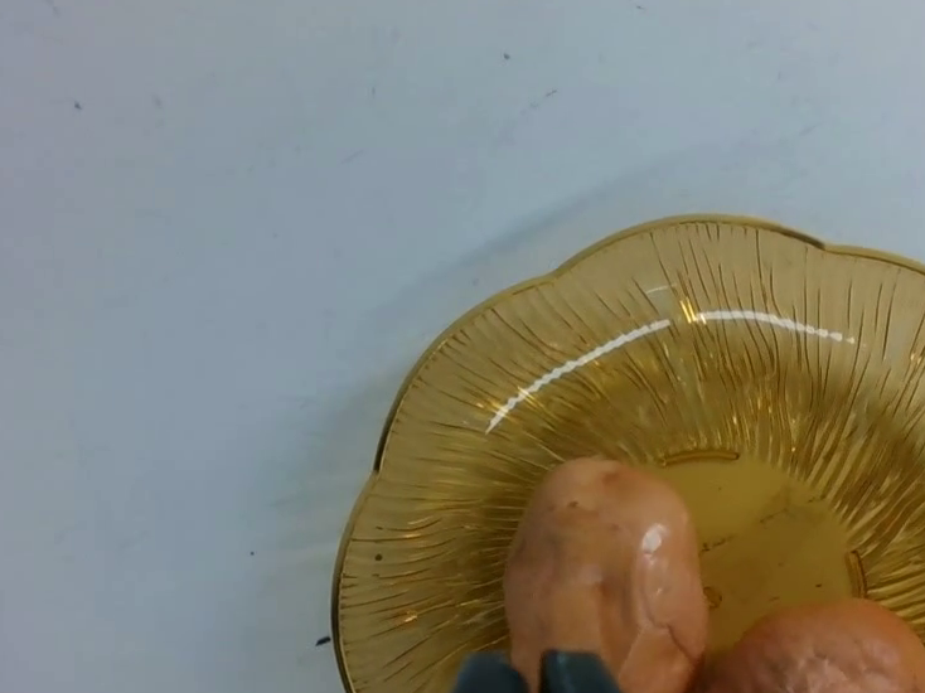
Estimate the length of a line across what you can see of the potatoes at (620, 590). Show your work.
Real size ≈ 6.5 cm
Edges: (507, 555), (707, 618)
Size in the image = √((707 − 507)² + (618 − 555)²) = 210 px
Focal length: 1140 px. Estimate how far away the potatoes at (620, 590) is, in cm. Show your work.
Depth = focal length × real size / size in the image = 1140 × 6.5 / 210 = 35.3 cm
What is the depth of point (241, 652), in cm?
42.6
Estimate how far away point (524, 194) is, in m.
0.438
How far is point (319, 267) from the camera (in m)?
0.448
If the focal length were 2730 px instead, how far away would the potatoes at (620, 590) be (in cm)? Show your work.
Depth = focal length × real size / size in the image = 2730 × 6.5 / 210 = 84.5 cm
